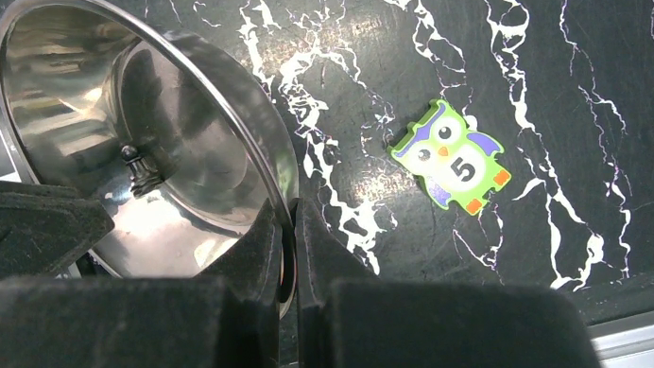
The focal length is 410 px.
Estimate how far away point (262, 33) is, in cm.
27.4
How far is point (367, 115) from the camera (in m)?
0.277
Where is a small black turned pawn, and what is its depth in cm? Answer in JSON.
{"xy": [146, 178], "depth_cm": 19.0}
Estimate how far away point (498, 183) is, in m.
0.260
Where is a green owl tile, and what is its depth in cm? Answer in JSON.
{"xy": [446, 152], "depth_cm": 25.9}
